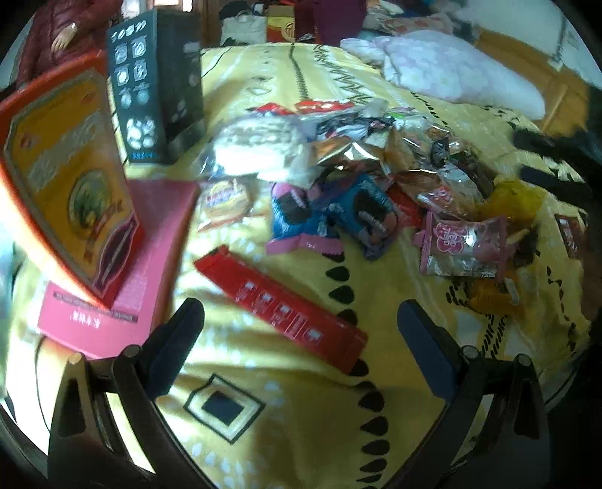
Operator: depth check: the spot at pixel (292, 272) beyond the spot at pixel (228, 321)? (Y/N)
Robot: Y
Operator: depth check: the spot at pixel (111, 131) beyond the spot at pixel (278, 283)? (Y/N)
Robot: N
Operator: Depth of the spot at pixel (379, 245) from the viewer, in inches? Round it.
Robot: 7 inches
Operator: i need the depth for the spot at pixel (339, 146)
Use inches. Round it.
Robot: 8 inches
